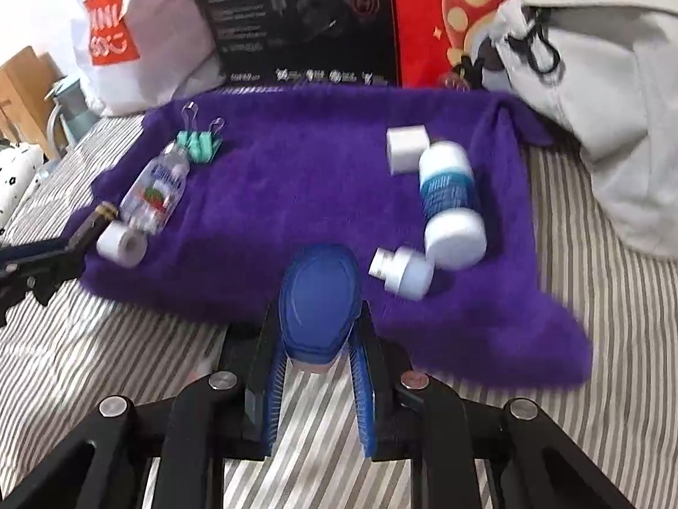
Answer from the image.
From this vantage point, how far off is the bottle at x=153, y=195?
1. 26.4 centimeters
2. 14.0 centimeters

1

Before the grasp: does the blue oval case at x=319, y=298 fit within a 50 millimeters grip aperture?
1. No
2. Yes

2

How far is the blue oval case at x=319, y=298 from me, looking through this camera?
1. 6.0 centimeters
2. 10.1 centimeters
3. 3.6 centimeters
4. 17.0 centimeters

2

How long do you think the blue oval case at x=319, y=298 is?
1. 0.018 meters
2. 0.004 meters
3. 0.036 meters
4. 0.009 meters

3

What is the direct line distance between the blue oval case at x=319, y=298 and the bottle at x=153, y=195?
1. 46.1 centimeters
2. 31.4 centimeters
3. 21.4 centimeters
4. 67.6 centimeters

3

